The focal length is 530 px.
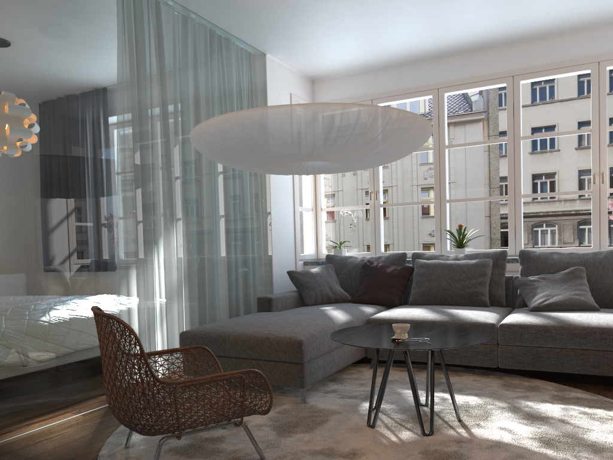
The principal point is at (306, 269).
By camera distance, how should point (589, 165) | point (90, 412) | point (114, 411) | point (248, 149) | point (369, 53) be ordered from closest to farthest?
point (114, 411)
point (248, 149)
point (90, 412)
point (369, 53)
point (589, 165)

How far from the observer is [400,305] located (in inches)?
182

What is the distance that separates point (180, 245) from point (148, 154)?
693 mm

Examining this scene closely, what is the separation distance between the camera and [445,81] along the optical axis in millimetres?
5150

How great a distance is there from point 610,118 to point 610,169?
16.1 ft

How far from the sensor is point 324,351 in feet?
11.3

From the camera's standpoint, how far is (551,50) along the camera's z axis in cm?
472

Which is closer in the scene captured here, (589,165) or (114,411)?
(114,411)

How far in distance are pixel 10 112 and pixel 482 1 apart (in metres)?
3.39

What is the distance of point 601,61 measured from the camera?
14.9ft

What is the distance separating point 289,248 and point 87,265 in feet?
8.06

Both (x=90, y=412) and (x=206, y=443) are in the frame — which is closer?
(x=206, y=443)

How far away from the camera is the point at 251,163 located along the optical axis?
311 cm

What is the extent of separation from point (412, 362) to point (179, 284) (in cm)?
194

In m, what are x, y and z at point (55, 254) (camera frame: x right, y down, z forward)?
(-1.42, -0.09, 3.00)

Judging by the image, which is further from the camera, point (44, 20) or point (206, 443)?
point (44, 20)

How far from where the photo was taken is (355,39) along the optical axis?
15.5ft

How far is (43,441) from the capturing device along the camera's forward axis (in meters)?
2.71

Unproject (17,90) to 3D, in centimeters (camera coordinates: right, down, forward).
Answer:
(-153, -95, 281)

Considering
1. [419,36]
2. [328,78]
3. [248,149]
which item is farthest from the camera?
[328,78]

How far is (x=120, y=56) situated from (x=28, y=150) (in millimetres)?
981

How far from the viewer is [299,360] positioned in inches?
126

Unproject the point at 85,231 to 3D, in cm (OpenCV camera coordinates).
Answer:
(-133, -23, 318)
